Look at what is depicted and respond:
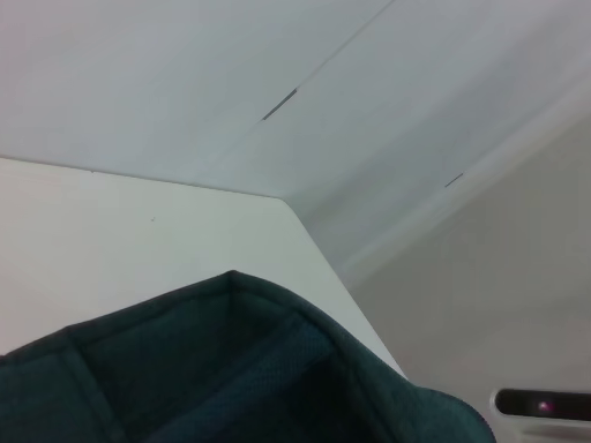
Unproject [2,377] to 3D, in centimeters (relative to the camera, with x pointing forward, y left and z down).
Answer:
(37.3, 15.6, 8.4)

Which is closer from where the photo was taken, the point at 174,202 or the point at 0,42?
the point at 0,42

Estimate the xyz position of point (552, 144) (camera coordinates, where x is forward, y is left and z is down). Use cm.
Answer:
(144.4, -51.6, -15.4)

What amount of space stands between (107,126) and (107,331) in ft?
0.54

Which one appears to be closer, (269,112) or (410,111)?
(269,112)

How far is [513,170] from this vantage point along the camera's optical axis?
4.803ft

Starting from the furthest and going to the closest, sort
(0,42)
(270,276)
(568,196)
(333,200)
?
(568,196), (333,200), (270,276), (0,42)

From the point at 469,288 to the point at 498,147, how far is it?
1.253ft

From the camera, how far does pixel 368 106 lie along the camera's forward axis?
2.546ft

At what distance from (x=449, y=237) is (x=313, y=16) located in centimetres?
103.7

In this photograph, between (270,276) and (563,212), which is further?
(563,212)

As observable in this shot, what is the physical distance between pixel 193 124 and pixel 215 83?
52 mm

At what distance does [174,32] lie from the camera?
1.565ft

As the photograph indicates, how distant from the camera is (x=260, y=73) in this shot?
1.923 ft

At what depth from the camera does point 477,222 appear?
1.50m

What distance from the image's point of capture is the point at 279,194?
2.855ft

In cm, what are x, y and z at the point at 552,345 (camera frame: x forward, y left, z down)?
(144.8, -51.9, 25.2)

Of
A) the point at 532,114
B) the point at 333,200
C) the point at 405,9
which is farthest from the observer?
the point at 532,114

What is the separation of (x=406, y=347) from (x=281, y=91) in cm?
104.5

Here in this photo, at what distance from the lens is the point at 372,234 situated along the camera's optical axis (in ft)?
4.28

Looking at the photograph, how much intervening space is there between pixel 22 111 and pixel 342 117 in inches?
15.03

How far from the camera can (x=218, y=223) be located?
0.71 m

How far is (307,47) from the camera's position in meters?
0.59
